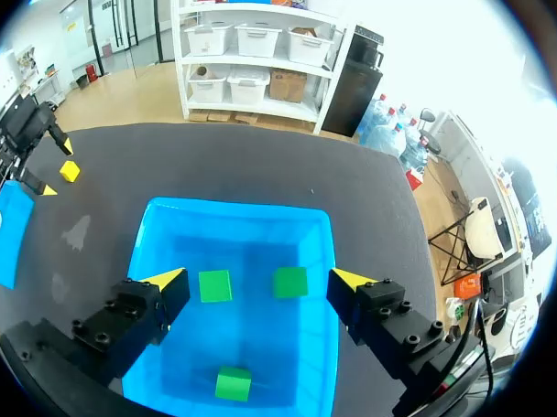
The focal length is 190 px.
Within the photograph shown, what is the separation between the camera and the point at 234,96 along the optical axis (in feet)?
3.975

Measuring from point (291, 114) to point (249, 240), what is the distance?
4.422ft

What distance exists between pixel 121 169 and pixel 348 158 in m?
0.402

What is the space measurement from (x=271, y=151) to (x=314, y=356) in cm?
28.7

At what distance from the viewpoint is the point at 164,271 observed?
0.177 m

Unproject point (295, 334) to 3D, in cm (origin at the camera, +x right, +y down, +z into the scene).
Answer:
(2.0, 13.6, 17.6)

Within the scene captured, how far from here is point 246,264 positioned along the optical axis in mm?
206

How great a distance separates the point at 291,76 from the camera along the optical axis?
1.177m

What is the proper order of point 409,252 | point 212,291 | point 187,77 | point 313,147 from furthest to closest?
point 187,77 → point 313,147 → point 409,252 → point 212,291

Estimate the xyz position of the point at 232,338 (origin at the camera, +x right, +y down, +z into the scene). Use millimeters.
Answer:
(-46, 137, 164)

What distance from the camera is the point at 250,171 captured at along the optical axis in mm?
278

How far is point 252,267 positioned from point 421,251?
0.279 meters

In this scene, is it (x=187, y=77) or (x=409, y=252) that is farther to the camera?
(x=187, y=77)

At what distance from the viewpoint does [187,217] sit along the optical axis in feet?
0.546

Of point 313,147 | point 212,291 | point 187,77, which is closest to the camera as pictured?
point 212,291

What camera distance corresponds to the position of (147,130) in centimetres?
29.4

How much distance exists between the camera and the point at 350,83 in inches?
43.57

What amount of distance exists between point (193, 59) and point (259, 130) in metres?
1.142

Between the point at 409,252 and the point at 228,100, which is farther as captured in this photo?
the point at 228,100

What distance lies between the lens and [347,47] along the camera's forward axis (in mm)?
829

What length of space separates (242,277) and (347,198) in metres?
0.188

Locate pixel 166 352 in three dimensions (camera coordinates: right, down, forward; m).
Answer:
(-0.117, 0.158, 0.139)

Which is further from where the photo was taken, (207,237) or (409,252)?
(409,252)
